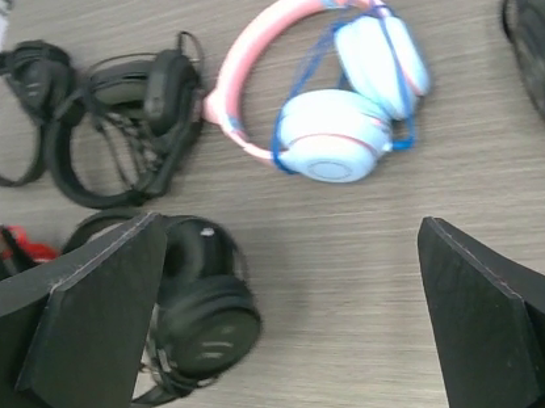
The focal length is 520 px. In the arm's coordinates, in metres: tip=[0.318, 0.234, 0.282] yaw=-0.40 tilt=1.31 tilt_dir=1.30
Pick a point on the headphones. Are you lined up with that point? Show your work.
Headphones: pixel (332, 134)
Spot straight below the gripper: (454, 327)
Error right in the image ≈ -0.061 m
Error up in the image ≈ 0.133 m
Image right, in the arm's axes = (cos(yaw), sin(yaw)) = (cos(-0.40), sin(-0.40)) = (0.921, -0.389)
Image up, in the arm's axes = (-sin(yaw), cos(yaw)) = (0.389, 0.921)
Move = error right × image right + error up × image up = -0.061 × (0.921, -0.389) + 0.133 × (0.389, 0.921) = (-0.004, 0.146) m
Target = tip + move = (0.318, 0.234) + (-0.004, 0.146) = (0.314, 0.380) m
Length of the move = √((-0.004)² + 0.146²) = 0.146 m
Lined up (within 0.02 m)? 0.146 ≥ 0.02, so no
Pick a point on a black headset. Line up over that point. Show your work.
Black headset: pixel (205, 320)
Spot straight below the gripper: (454, 327)
Error right in the image ≈ -0.129 m
Error up in the image ≈ -0.003 m
Image right, in the arm's axes = (cos(yaw), sin(yaw)) = (cos(-0.40), sin(-0.40)) = (0.921, -0.389)
Image up, in the arm's axes = (-sin(yaw), cos(yaw)) = (0.389, 0.921)
Move = error right × image right + error up × image up = -0.129 × (0.921, -0.389) + (-0.003) × (0.389, 0.921) = (-0.120, 0.047) m
Target = tip + move = (0.318, 0.234) + (-0.120, 0.047) = (0.198, 0.281) m
Length of the move = √((-0.120)² + 0.047²) = 0.129 m
Lined up already (within 0.02 m)? 0.129 ≥ 0.02, so no
